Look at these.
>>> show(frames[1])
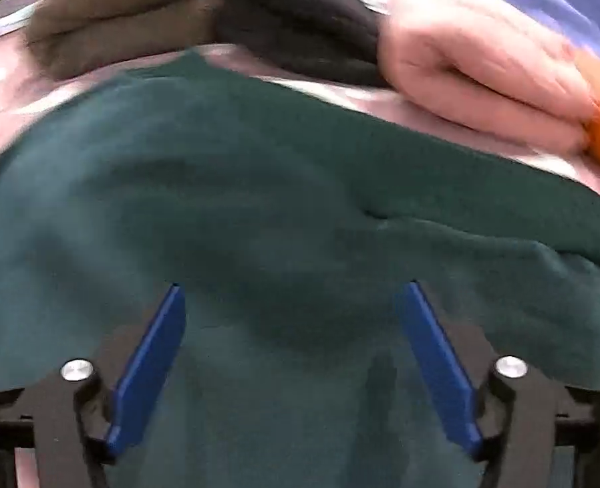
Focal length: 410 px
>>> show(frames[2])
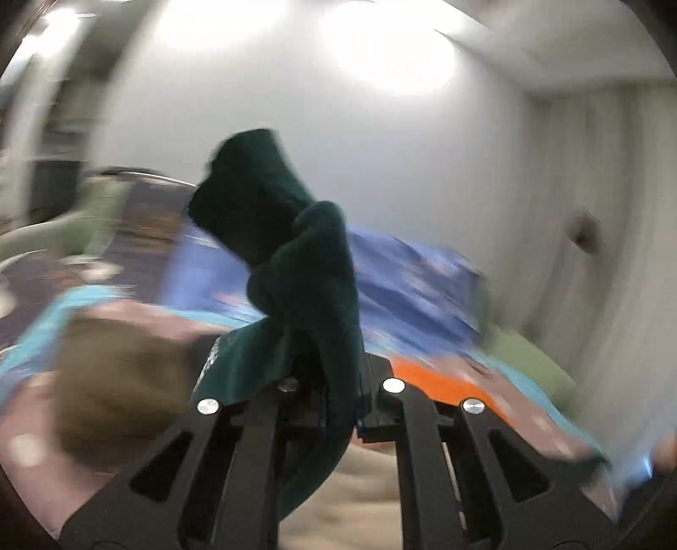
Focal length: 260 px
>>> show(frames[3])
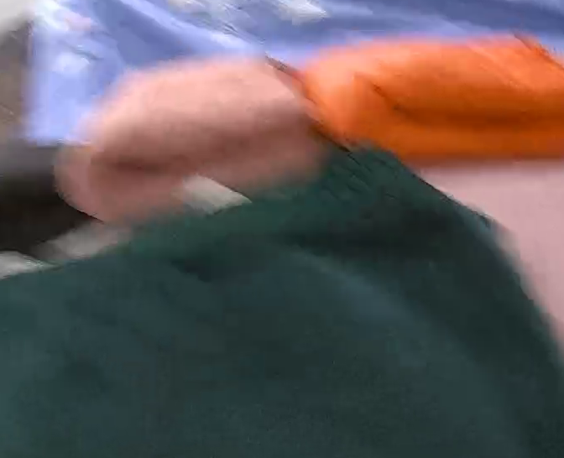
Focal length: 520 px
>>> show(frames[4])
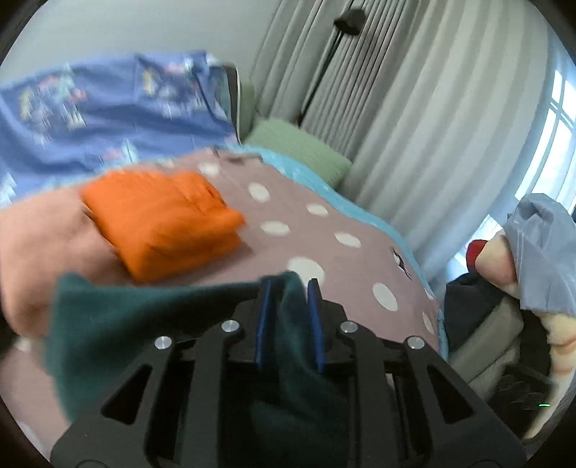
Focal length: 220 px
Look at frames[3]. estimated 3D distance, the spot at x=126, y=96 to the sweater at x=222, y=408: 33.7 centimeters
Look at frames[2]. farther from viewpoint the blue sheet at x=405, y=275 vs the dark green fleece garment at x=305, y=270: the blue sheet
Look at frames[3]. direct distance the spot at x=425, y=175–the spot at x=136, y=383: 27.1 centimeters
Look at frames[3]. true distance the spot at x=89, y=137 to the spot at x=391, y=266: 31.0 centimeters
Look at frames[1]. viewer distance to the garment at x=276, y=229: 17.5 centimeters
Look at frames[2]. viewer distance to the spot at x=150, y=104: 105.2 centimeters
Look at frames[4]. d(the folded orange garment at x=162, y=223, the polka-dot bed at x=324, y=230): 41.6 centimeters
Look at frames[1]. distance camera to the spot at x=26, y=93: 37.9 centimeters
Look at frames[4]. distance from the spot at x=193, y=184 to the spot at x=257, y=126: 99.1 centimeters
